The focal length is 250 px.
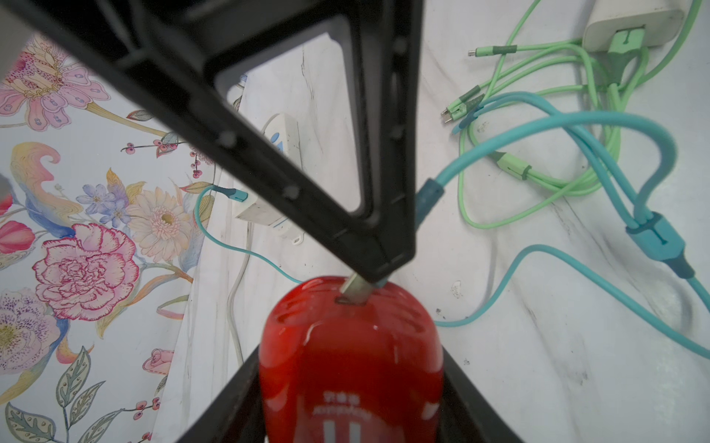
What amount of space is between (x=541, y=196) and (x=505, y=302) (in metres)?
0.08

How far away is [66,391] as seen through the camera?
421mm

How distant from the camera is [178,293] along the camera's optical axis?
0.54m

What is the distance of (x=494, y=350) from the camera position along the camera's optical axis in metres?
0.19

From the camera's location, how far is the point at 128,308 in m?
0.48

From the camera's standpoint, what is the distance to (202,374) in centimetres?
42.0

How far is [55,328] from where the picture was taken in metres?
0.41

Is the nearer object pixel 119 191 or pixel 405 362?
pixel 405 362

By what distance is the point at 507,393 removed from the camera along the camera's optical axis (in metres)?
0.18

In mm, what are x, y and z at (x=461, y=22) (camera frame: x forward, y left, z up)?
(263, -116, 191)

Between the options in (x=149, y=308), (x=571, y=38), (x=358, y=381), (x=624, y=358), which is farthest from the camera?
(x=149, y=308)

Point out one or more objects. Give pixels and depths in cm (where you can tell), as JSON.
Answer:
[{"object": "teal-plugged adapter", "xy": [253, 208]}, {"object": "white charger block", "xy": [633, 22], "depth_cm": 15.5}, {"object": "white power strip", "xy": [284, 134], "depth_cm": 37.5}, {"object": "red electric shaver", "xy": [345, 329], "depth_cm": 6.6}, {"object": "teal cable", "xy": [577, 131]}, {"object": "teal charging plug", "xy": [428, 195], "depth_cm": 6.8}]

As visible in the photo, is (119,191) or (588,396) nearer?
(588,396)

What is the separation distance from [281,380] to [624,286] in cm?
20.6

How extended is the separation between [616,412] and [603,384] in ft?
0.04

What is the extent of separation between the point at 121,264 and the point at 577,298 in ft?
2.15

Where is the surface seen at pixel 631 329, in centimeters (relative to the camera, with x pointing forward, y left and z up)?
(14.8, -16.6, -6.4)

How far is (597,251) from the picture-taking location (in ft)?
0.54
